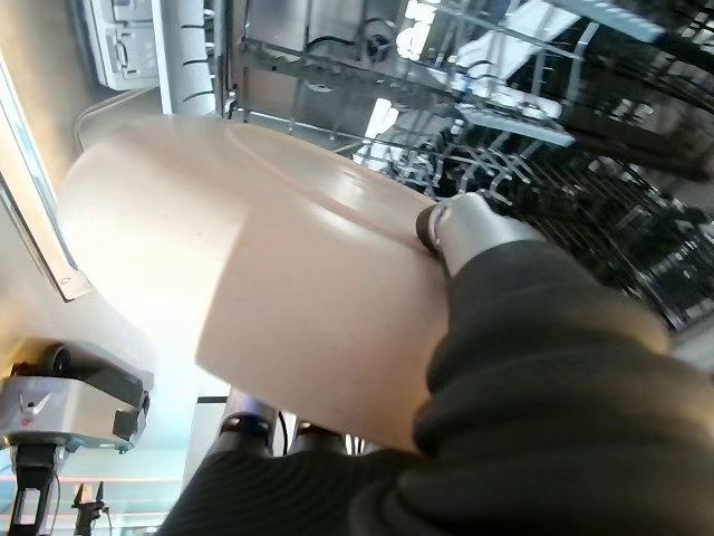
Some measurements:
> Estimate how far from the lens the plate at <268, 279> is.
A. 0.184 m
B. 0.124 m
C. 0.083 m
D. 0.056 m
C
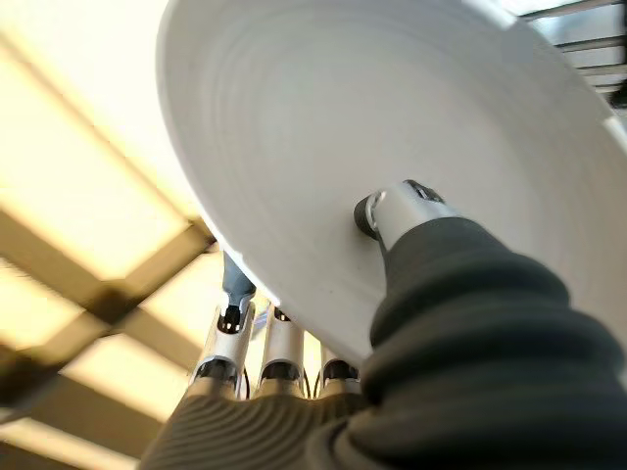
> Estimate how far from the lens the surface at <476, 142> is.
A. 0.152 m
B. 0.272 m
A
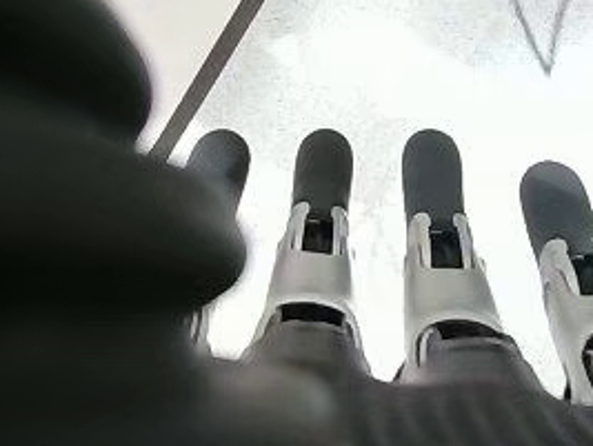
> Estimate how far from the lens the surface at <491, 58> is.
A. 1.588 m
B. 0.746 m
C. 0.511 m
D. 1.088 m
C
